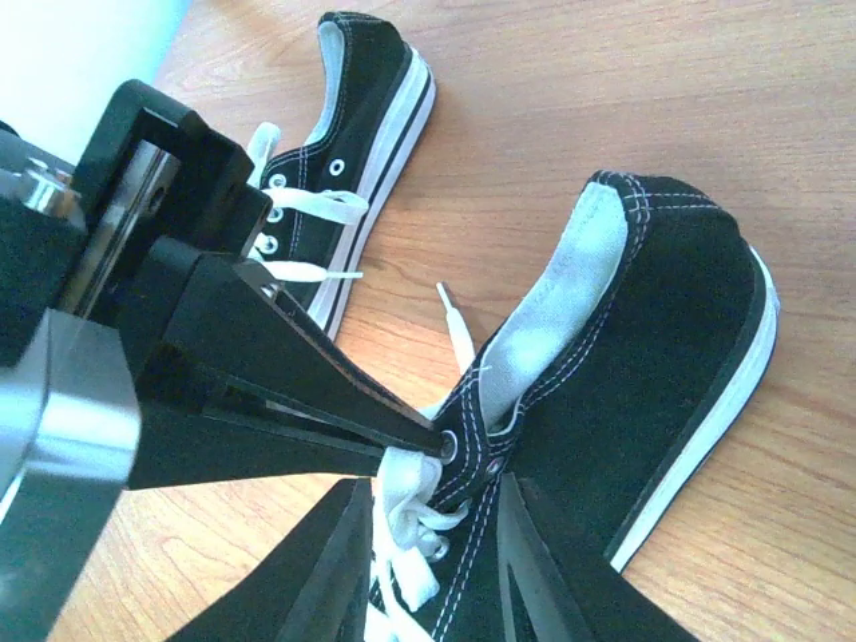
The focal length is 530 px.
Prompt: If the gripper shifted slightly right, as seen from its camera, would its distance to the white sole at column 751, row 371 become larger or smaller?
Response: smaller

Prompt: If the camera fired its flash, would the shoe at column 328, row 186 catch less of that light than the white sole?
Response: yes

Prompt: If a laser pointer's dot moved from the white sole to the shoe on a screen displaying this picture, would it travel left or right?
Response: left

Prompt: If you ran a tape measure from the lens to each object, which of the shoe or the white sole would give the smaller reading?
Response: the white sole

